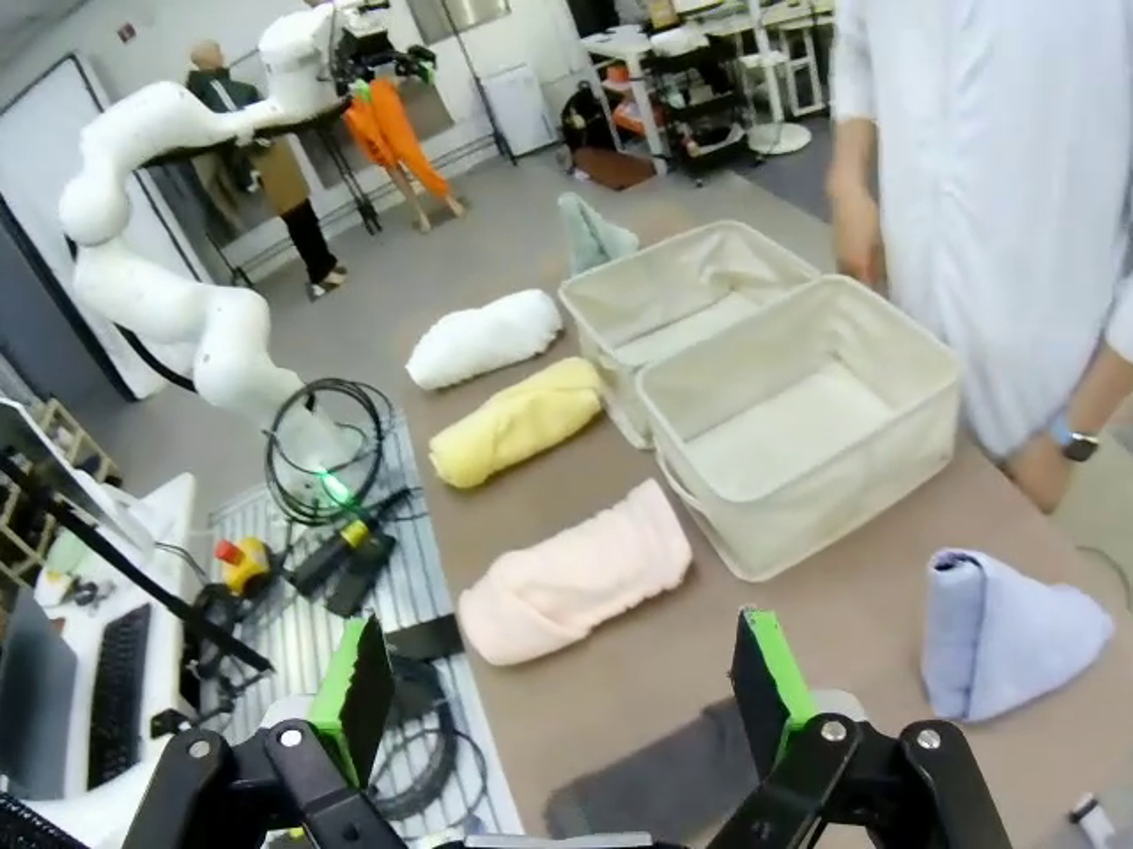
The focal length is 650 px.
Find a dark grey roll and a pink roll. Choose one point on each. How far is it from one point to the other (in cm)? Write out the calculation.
Dark grey roll: at (664, 780), depth ≈ 44.3 cm
Pink roll: at (576, 575), depth ≈ 59.9 cm
Offset in the image plane ≈ 14.8 cm
Depth offset = 59.9 − 44.3 = 15.6 cm
Straight-line distance = √(offset in the image plane² + depth offset²) = √(14.8² + 15.6²) = 21.5 cm
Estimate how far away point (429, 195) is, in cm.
399.3
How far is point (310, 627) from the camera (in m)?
0.93
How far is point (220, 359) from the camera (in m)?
0.84
